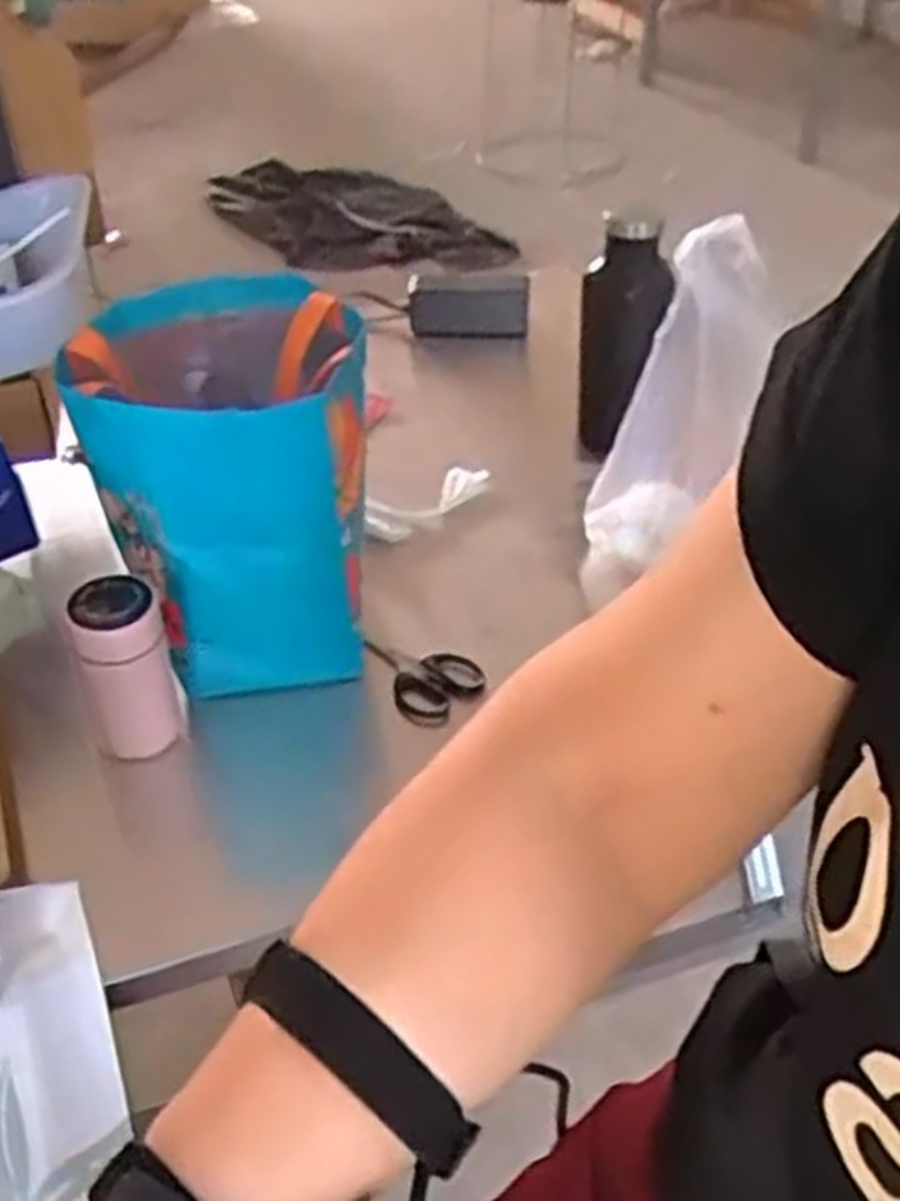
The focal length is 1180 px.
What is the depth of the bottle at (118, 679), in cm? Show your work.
Opposite edges: (103, 576), (149, 759)
Actual size ≈ 13.3 cm
Apparent size = √((149 - 103)² + (759 - 576)²) = 189 px
Distance from the camera = focal length × actual size / apparent size = 1180 × 13.3 / 189 = 83.0 cm
